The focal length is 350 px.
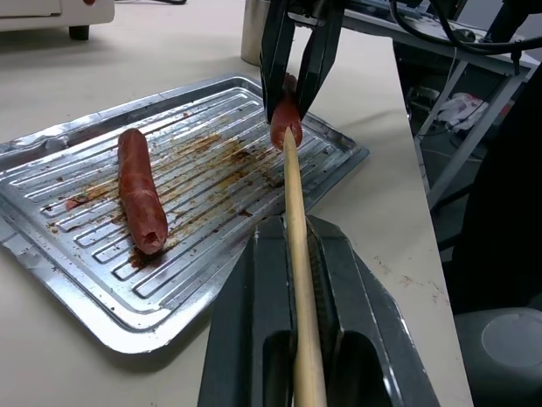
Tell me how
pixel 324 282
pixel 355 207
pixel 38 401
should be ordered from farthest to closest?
pixel 355 207 > pixel 38 401 > pixel 324 282

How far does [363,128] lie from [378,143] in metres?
0.028

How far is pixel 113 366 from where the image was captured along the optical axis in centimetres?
12.2

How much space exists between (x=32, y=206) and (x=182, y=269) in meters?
0.081

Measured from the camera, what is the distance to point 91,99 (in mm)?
271

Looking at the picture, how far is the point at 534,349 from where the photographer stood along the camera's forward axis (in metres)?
0.295

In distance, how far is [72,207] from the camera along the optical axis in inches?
6.69

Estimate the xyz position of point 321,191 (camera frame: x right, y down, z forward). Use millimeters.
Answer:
(31, -8, 218)

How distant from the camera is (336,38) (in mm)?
191

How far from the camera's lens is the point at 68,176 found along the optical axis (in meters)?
0.186

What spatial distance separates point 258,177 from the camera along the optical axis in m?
0.224

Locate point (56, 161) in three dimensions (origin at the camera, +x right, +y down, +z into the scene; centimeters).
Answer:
(-12.2, -2.4, 19.3)

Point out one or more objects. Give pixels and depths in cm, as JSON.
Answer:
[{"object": "wooden skewer", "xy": [298, 257], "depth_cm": 8.0}, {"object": "grey metal cup", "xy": [252, 34], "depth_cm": 39.0}]

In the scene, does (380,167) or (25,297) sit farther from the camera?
(380,167)

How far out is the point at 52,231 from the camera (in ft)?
0.509

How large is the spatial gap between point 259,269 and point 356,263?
21 millimetres

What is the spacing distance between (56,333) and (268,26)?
0.587ft

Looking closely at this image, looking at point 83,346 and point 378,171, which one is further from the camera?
point 378,171
